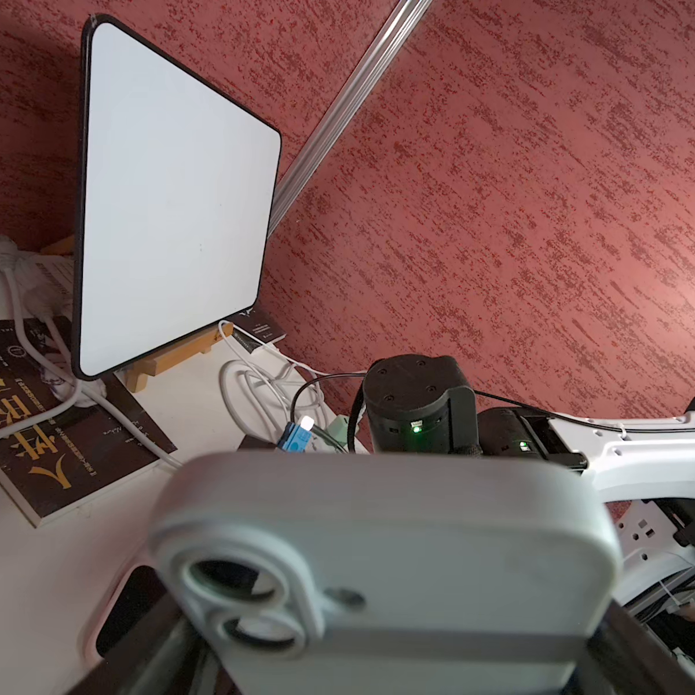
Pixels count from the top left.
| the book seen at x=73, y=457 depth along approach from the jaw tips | 0.216m |
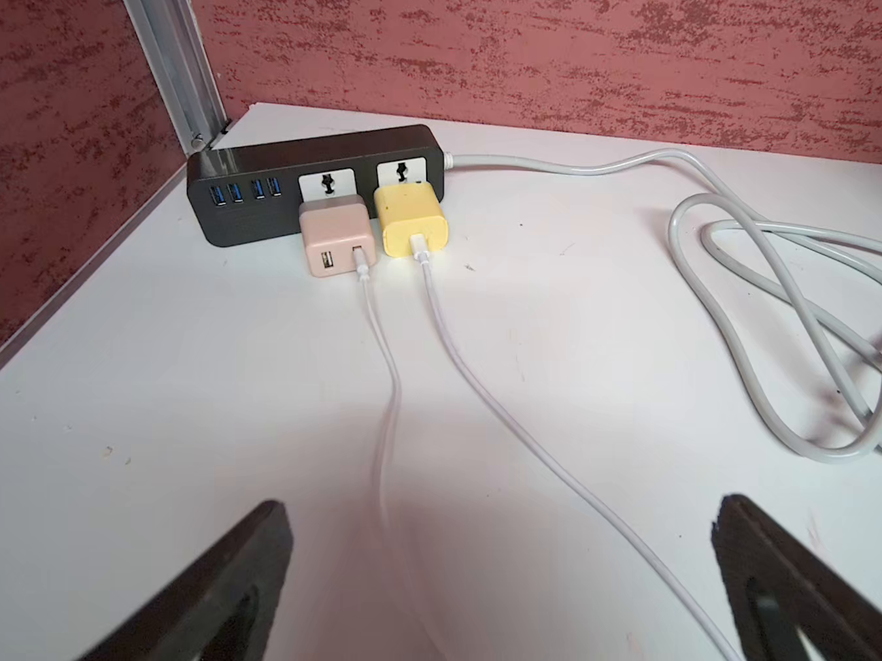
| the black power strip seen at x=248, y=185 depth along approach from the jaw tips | 0.197m |
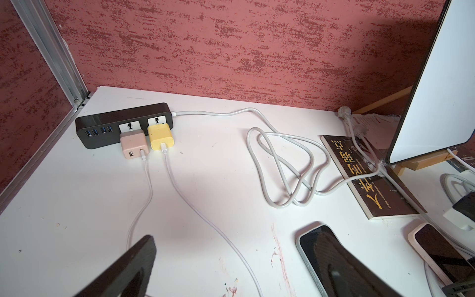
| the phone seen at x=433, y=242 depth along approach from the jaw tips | 0.134m |
